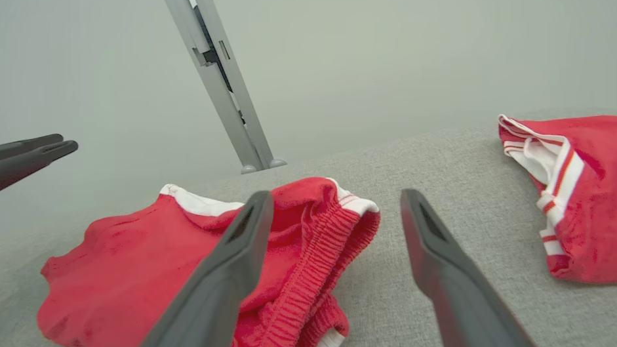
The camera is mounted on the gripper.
| straight-line distance pixel (447, 174) to pixel (497, 217) (inches) | 2.7 |
| sensor-to-pixel (320, 109) distance (inches) | 26.3 |
| camera range to pixel (606, 164) (inches) | 7.6 |
| pixel (273, 102) camera range (inches) | 26.3 |
| pixel (497, 217) z-depth (inches) | 9.1 |
| distance from camera to pixel (329, 120) (inches) | 26.7 |
| depth reading for pixel (447, 174) (inches) | 11.5 |
